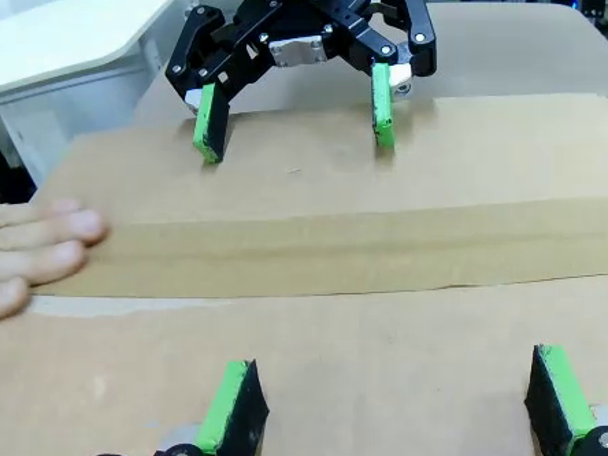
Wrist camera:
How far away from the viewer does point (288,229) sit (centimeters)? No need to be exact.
22 centimeters
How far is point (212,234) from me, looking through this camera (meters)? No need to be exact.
0.22 meters
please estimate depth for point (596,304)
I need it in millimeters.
151 millimeters
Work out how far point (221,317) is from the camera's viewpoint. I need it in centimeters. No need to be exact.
18 centimeters
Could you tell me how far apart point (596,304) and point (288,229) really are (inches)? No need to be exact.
5 inches
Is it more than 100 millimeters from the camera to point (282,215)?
yes
